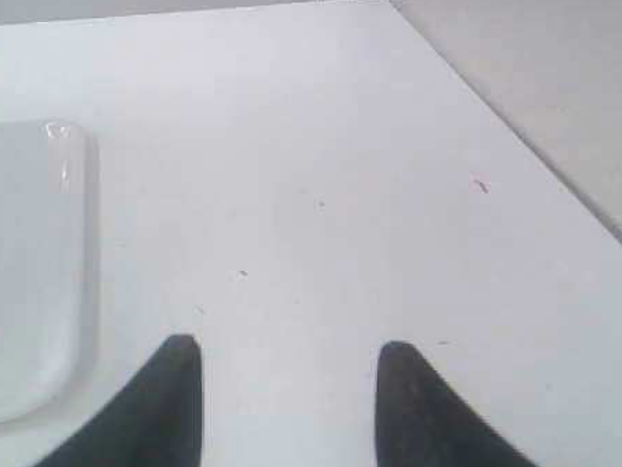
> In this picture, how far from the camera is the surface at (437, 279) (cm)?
35.7
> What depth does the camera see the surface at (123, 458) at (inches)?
3.1
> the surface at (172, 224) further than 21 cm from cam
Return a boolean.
True
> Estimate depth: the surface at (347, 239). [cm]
38.8
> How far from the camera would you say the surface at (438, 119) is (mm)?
505
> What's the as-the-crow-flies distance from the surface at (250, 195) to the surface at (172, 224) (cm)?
5.4
